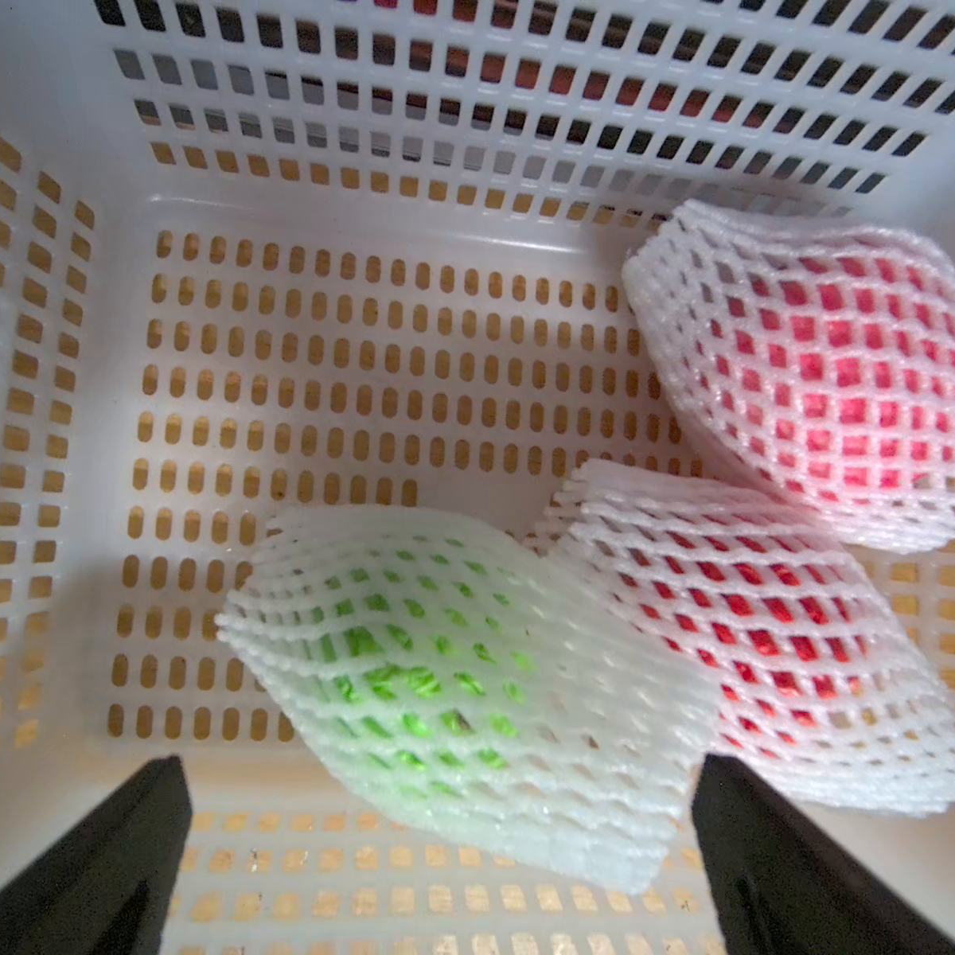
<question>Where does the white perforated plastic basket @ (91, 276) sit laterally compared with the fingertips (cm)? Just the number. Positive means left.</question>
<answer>11.6</answer>
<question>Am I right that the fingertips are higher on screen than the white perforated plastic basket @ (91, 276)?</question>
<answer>no</answer>
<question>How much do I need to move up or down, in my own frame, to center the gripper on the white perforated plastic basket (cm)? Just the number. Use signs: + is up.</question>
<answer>6.5</answer>
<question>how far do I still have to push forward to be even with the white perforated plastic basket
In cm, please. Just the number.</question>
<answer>13.0</answer>
